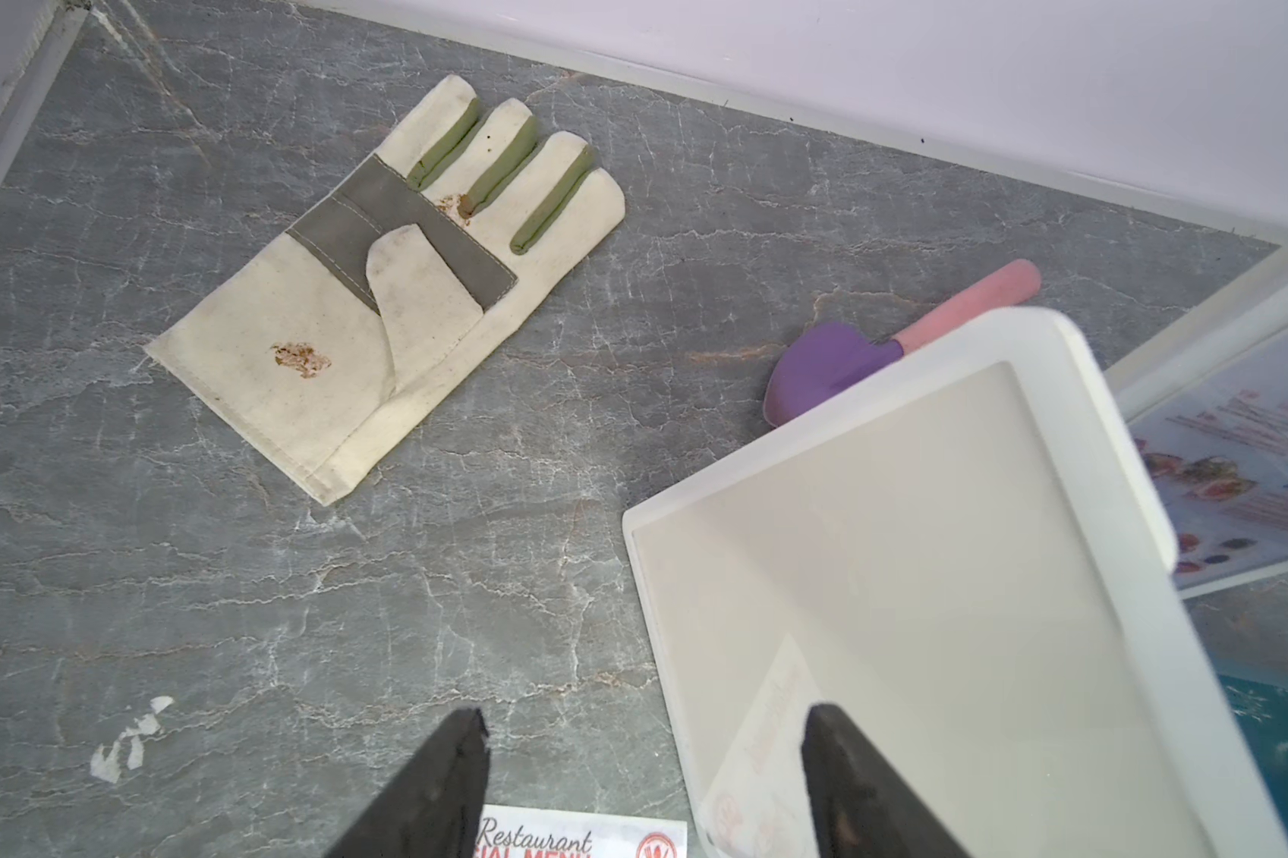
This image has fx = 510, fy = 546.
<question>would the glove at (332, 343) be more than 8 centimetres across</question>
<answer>yes</answer>
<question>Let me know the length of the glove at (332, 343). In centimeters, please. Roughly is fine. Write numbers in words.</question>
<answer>twenty-five centimetres</answer>
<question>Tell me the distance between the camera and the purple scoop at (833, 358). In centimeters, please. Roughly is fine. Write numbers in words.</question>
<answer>thirty-three centimetres</answer>
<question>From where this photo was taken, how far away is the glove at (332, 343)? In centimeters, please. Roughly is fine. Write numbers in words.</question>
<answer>twenty-nine centimetres</answer>
